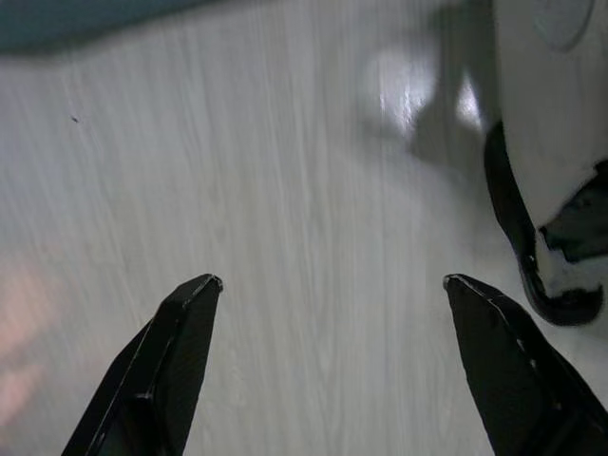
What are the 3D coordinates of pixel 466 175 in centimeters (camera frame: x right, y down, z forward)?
(17.2, -5.6, 41.5)

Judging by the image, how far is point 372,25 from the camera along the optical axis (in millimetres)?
387

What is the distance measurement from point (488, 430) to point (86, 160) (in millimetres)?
534

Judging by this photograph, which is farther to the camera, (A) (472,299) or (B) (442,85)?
(B) (442,85)

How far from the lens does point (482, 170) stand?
0.408 m

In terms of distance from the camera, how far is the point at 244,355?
1.817ft

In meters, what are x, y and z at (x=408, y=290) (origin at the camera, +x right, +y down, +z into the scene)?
(0.123, 0.076, 0.464)

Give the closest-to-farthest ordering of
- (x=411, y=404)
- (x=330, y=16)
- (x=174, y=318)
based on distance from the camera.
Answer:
(x=174, y=318), (x=330, y=16), (x=411, y=404)

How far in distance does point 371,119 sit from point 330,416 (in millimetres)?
413

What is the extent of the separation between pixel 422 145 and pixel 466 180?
62mm

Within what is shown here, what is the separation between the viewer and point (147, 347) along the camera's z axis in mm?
76

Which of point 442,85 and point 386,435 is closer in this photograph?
point 442,85

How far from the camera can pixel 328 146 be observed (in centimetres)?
42.8

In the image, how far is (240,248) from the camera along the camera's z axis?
486mm

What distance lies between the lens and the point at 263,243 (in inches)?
18.85

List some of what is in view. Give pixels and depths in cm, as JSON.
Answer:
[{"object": "pale wood floor", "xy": [304, 172], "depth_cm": 43.8}]

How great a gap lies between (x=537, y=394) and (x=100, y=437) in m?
0.076

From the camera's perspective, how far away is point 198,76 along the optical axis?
1.385 feet
